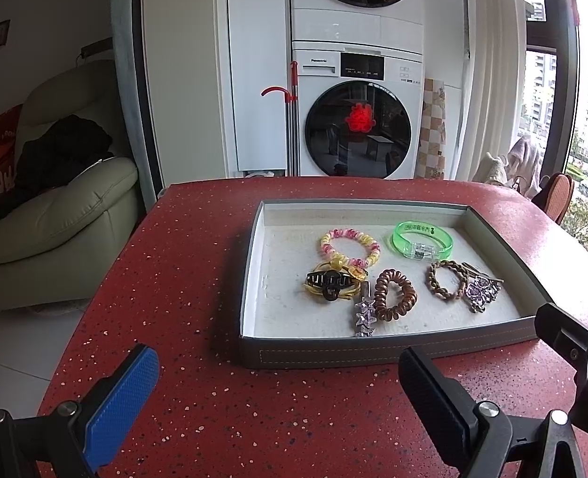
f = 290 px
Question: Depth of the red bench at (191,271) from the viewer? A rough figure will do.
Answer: roughly 290 mm

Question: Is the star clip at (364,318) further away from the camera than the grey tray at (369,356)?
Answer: yes

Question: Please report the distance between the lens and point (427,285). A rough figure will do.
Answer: roughly 260 mm

